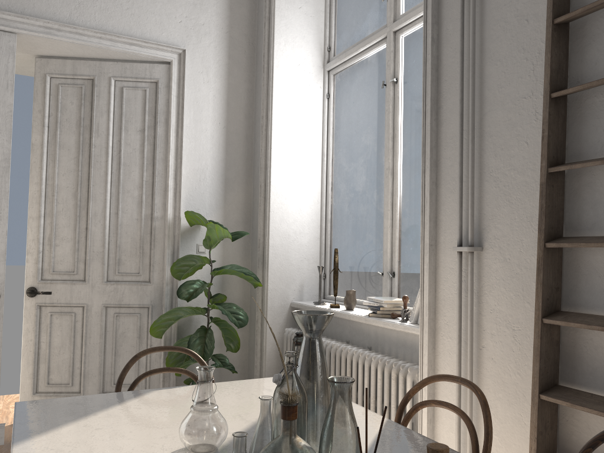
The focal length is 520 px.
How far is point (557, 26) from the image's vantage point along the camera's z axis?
1.81m

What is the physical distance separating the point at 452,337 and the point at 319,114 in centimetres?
254

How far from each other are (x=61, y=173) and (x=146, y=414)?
2.90 metres

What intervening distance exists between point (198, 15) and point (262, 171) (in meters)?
1.39

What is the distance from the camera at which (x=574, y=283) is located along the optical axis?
1.79 metres

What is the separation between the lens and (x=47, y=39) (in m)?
3.76

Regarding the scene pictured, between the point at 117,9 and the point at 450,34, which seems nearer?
the point at 450,34

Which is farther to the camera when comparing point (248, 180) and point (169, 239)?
point (248, 180)

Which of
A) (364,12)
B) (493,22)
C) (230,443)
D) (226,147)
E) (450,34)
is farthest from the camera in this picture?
(226,147)

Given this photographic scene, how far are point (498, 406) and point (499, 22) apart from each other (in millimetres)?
1544

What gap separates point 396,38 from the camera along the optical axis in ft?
11.6

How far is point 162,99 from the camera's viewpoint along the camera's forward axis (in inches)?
162

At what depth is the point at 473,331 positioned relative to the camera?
2.19 m

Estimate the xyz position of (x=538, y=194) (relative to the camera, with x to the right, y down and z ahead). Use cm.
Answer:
(87, -14, 193)

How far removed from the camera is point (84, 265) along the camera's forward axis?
159 inches

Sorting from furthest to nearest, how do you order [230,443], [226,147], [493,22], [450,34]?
1. [226,147]
2. [450,34]
3. [493,22]
4. [230,443]

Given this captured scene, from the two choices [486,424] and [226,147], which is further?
[226,147]

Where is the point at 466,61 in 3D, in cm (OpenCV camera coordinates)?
(72, -74, 229)

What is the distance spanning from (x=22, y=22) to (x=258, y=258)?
237 cm

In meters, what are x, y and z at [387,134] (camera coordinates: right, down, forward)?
(0.58, -0.65, 3.54)

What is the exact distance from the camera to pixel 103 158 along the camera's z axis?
4.07 meters

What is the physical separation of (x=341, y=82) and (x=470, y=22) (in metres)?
2.04

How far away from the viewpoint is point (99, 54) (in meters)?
4.04
